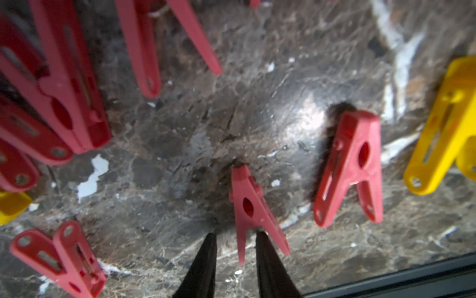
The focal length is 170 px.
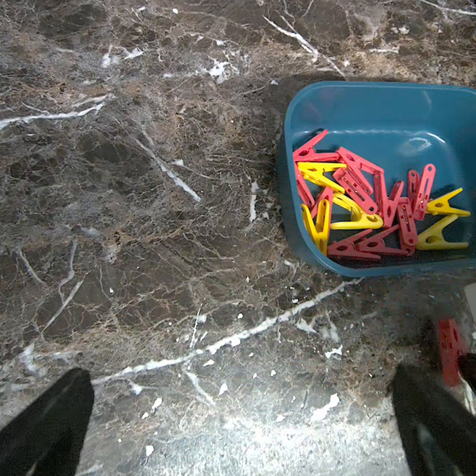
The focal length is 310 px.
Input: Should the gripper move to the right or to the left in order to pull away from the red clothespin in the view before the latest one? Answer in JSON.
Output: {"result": "left"}
